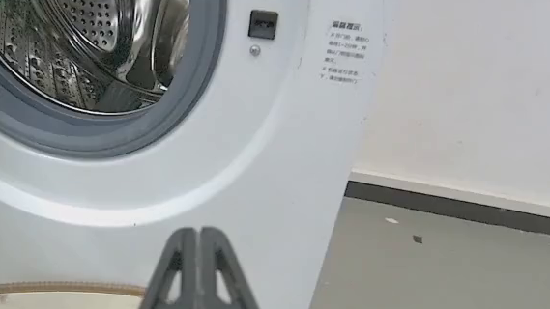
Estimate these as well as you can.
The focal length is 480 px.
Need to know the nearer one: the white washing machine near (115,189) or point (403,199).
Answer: white washing machine near (115,189)
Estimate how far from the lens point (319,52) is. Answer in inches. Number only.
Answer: 15.7
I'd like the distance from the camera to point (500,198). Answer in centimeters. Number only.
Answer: 102.7
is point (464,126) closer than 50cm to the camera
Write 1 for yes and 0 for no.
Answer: 0
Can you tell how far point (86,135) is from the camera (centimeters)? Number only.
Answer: 49.7
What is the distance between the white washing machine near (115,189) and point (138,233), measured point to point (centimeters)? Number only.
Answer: 5.6
